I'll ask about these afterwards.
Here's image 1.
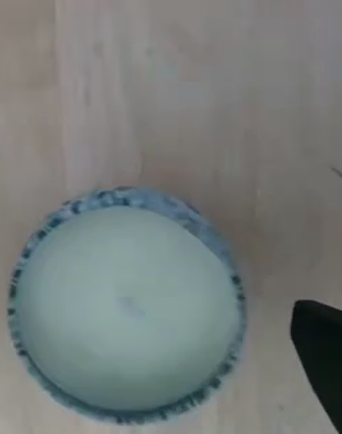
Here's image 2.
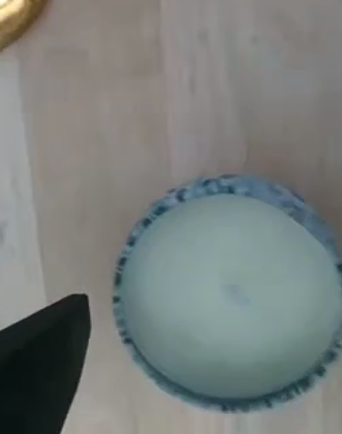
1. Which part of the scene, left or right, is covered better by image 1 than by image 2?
right
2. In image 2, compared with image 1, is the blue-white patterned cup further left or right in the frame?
right
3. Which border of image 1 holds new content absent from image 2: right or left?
right
